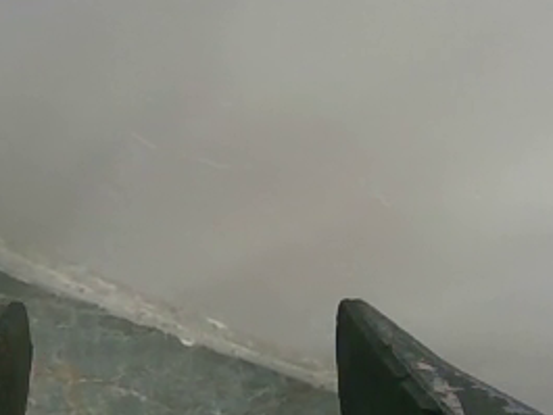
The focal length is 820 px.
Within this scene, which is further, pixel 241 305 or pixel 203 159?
pixel 241 305

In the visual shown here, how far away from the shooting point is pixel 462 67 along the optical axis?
269 millimetres

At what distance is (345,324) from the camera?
0.455ft

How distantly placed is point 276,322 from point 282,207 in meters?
0.131

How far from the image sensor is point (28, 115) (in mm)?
299

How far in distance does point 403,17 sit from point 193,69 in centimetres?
7.1

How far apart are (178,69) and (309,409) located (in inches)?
12.58

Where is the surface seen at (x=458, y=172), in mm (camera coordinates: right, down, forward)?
(69, -14, 322)

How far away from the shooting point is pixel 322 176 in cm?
32.6

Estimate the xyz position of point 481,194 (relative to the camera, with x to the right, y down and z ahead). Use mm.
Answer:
(81, -5, 336)

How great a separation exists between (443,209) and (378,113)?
0.073 m

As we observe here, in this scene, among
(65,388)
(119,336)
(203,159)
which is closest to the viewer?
(203,159)

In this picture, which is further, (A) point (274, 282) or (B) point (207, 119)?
(A) point (274, 282)

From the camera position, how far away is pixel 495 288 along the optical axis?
413mm

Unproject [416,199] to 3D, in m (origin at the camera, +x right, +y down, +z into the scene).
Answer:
(0.056, -0.003, 0.340)

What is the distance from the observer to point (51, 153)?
319mm

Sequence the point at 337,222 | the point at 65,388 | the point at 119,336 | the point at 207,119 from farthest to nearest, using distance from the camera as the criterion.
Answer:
the point at 119,336, the point at 65,388, the point at 337,222, the point at 207,119

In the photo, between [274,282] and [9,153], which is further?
[274,282]

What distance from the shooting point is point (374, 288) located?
0.418 m

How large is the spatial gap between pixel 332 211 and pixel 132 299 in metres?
0.138

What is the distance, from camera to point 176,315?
452 millimetres

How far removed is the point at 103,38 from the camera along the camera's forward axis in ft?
0.856

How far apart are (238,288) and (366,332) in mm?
300
